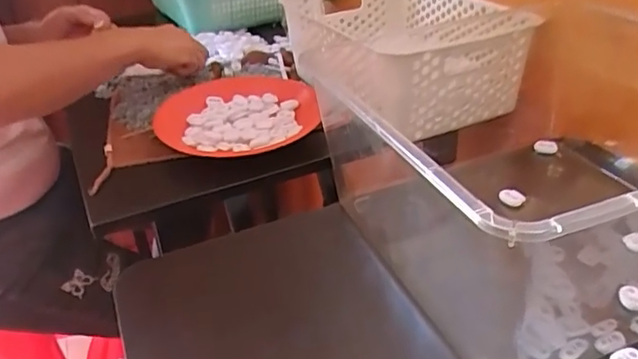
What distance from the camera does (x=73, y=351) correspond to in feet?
4.075

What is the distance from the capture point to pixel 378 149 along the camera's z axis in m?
0.617

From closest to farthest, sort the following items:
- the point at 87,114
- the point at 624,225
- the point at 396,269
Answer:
the point at 396,269 < the point at 624,225 < the point at 87,114

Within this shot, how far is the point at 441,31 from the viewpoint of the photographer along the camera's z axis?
2.611 ft

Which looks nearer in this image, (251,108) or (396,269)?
(396,269)

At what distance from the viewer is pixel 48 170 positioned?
2.483 ft

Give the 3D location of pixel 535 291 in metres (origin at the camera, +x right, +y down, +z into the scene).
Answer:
(0.164, 0.085, 0.432)

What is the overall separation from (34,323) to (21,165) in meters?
0.223

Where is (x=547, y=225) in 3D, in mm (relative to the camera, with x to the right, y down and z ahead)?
(100, 20, 250)

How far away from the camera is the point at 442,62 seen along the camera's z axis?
587 millimetres

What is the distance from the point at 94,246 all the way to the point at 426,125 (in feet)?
1.528

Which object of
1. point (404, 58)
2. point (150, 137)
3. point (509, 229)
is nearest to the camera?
point (509, 229)

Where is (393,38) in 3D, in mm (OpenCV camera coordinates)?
(113, -214, 863)

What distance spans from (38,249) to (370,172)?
445 millimetres

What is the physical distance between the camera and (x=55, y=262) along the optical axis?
749mm

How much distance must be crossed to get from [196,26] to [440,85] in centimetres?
57.9

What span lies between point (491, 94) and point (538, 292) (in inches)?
11.32

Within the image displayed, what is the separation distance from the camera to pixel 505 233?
255 mm

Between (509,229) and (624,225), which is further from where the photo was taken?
(624,225)

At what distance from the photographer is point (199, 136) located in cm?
63.0

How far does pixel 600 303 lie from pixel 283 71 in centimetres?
55.2

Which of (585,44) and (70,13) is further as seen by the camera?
(70,13)

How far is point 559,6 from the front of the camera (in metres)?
0.587
